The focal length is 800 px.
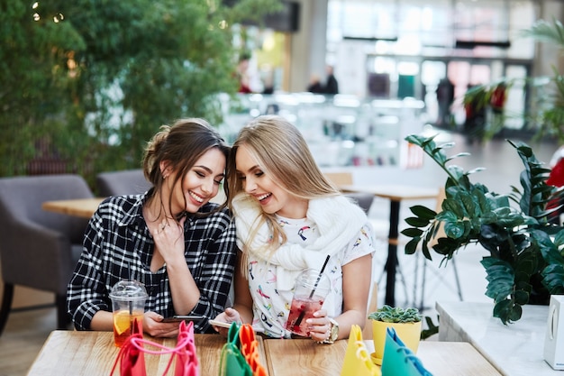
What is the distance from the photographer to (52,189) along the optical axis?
5.45 meters

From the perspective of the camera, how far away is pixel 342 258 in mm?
2562

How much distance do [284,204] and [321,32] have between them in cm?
1423

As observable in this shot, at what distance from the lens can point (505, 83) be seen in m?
6.73

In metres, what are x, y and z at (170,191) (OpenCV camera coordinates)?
(-0.34, 0.01, 2.47)

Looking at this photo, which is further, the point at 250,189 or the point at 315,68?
the point at 315,68

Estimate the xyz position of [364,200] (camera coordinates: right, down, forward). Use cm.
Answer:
(48, 7, 469)

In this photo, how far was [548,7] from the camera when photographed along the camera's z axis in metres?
20.5

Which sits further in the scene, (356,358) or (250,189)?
(250,189)

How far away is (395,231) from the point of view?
5.92m

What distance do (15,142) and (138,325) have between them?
458 centimetres

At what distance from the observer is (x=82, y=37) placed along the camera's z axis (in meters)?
6.17

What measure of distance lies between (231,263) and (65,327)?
2.71m

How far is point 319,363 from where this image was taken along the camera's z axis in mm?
2080

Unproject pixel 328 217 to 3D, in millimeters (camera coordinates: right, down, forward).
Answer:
(147, 94, 2535)

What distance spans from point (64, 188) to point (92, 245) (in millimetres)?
3180

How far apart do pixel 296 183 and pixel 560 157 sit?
361 centimetres

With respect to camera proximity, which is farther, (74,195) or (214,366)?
(74,195)

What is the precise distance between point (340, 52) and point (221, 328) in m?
17.8

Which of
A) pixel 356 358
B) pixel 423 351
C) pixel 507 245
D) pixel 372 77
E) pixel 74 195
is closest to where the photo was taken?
pixel 356 358

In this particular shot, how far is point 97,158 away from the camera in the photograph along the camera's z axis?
6898 millimetres

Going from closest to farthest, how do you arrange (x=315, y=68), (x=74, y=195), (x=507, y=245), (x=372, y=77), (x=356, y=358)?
(x=356, y=358), (x=507, y=245), (x=74, y=195), (x=315, y=68), (x=372, y=77)

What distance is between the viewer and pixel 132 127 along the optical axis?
692 cm
